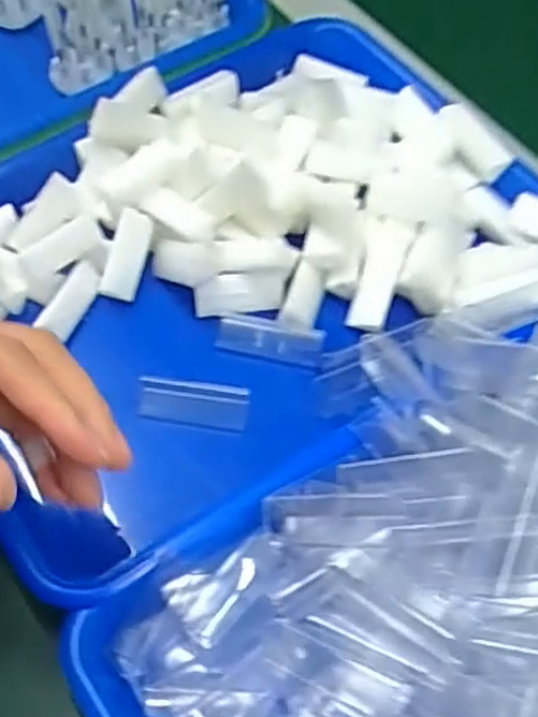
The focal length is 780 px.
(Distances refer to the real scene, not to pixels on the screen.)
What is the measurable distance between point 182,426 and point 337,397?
77 mm

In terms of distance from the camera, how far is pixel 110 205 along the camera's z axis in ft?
1.360

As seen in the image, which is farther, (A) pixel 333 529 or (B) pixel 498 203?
(B) pixel 498 203

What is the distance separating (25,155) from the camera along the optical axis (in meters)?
0.434

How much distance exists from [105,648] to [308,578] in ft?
0.299

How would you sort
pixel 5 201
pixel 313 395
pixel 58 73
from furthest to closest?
pixel 58 73, pixel 5 201, pixel 313 395

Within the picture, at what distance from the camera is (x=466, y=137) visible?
46.1 cm

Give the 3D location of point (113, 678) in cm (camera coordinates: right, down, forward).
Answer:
(-6.4, 13.4, 30.9)

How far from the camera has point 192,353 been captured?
1.353ft

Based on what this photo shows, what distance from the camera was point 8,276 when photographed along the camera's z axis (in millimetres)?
407

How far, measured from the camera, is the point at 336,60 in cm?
49.9

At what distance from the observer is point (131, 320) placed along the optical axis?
0.419 meters

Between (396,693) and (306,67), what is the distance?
0.358m

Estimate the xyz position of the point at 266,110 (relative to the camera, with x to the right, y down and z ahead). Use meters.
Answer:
(-0.003, -0.134, 0.453)

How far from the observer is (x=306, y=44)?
49.8cm

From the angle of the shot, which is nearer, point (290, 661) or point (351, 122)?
point (290, 661)

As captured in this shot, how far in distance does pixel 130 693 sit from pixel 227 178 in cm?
25.5

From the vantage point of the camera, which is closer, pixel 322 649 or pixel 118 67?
pixel 322 649

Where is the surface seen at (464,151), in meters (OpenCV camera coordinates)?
(0.103, -0.110, 0.462)

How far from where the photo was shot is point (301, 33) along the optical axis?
1.641 ft

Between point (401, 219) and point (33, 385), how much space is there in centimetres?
23.9

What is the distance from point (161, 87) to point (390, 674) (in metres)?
0.335

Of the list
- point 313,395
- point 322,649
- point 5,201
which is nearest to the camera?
point 322,649
